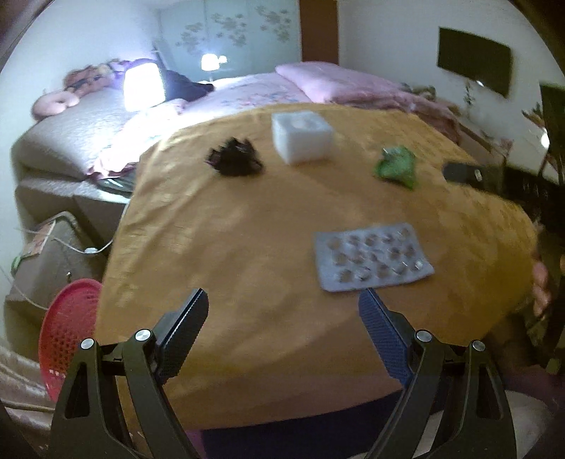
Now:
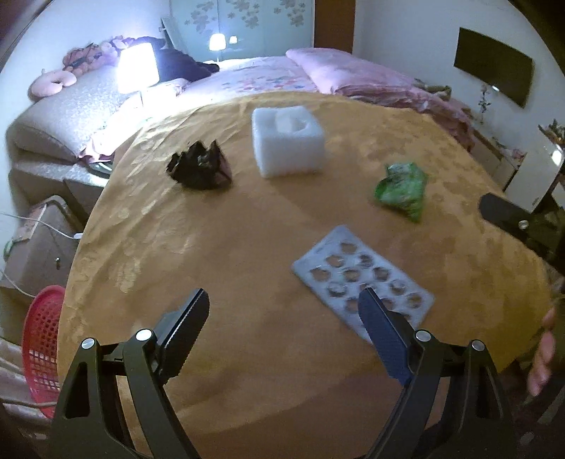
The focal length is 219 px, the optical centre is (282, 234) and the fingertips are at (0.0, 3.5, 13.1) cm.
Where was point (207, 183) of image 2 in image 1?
[241, 171]
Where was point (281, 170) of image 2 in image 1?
[300, 158]
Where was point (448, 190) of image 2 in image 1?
[436, 168]
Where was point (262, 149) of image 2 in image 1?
[285, 142]
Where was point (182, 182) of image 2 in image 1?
[219, 170]
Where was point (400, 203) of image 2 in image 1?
[397, 175]
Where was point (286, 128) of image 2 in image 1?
[302, 126]
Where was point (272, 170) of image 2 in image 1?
[293, 158]
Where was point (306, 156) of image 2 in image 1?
[319, 147]
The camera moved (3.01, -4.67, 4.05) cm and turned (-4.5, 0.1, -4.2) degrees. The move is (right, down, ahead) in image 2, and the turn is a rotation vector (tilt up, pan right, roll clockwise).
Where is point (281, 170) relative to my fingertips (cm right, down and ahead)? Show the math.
Same point in image 1: (300, 158)
Lens distortion: too large to triangulate
Depth ≈ 19.7 cm
Right of the camera ≈ -0.1 cm
Down from the camera ≈ -6.0 cm
Offset = (right, down, depth) - fingertips = (-0.1, -6.0, 19.7) - (0.0, 3.5, 13.1) = (-0.1, -9.5, 6.6) cm
Between the fingers? no
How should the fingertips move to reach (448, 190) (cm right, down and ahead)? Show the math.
Same point in image 1: (436, 168)
Lens distortion: too large to triangulate
Depth ≈ 20.7 cm
Right of the camera ≈ 20.5 cm
Down from the camera ≈ -5.5 cm
Offset = (right, down, depth) - fingertips = (20.5, -5.5, 20.7) - (0.0, 3.5, 13.1) = (20.5, -9.0, 7.6) cm
Between the fingers? no
